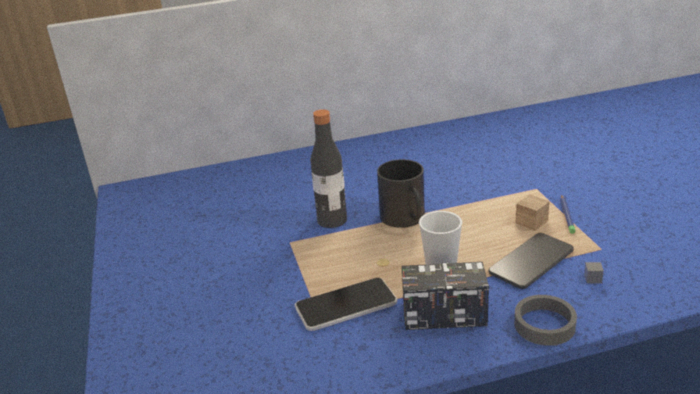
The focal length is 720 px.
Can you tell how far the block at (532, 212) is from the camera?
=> 132 cm
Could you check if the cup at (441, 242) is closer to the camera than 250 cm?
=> yes
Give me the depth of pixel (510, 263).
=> 124 cm
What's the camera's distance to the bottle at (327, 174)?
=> 134 cm
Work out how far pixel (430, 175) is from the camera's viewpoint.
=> 155 cm
